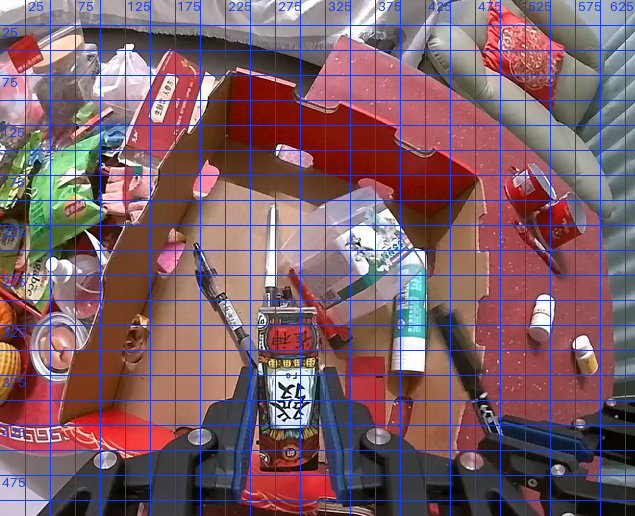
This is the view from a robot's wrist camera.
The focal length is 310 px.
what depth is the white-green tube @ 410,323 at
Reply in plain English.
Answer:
About 24.8cm from the camera.
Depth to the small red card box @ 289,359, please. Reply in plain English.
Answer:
Estimated at 11.2cm.
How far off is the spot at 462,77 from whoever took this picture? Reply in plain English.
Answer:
78.0cm from the camera.
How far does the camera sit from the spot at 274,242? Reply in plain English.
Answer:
I'd say 26.0cm.
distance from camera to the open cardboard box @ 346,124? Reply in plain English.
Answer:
It's 25.4cm away.
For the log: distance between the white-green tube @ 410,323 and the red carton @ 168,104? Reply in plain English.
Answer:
I'd say 49.9cm.
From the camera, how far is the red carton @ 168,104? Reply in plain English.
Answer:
Around 44.8cm.
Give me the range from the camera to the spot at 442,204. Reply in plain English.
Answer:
Maybe 30.8cm.
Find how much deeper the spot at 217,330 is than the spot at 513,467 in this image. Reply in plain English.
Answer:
That's about 13.2cm.
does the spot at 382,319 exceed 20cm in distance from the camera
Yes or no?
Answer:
Yes
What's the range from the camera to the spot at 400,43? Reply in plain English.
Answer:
The depth is 81.1cm.
